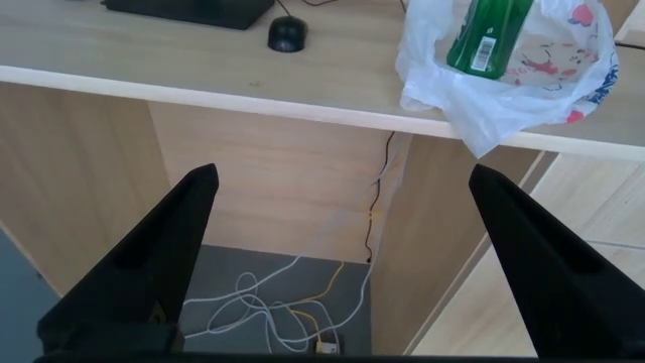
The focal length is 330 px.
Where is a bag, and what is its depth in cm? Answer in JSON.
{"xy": [556, 82], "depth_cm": 37.4}
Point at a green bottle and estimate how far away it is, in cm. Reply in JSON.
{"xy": [480, 51], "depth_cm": 36.0}
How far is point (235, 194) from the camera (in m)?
1.05
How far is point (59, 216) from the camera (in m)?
0.63
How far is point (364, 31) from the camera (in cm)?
50.7
